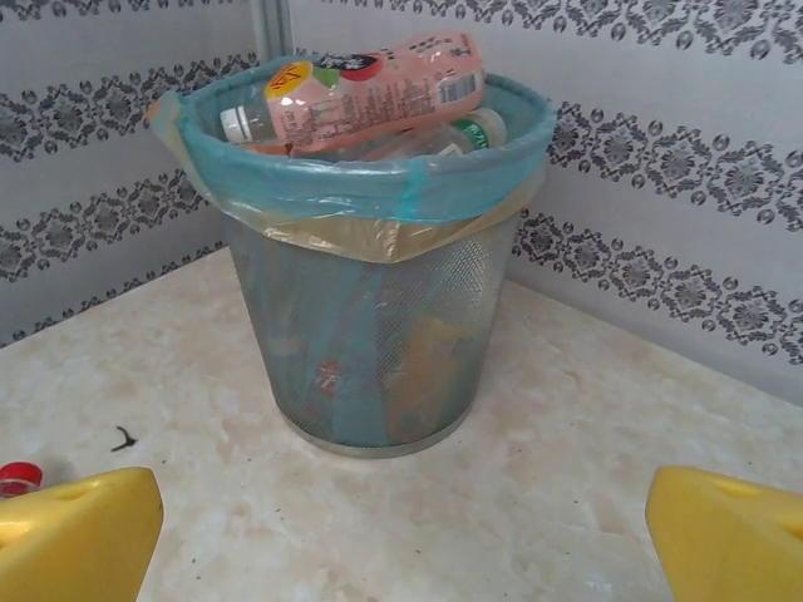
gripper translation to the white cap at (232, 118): 128 mm left, 39 mm up, 330 mm forward
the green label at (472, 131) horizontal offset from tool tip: 56 mm right
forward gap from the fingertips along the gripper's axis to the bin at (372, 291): 219 mm
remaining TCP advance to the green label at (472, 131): 339 mm
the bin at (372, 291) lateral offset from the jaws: 19 mm left
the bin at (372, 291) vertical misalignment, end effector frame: 56 mm down
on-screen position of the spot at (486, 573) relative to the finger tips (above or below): below
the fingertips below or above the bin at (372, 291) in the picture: below
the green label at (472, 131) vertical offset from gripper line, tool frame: 28 mm up
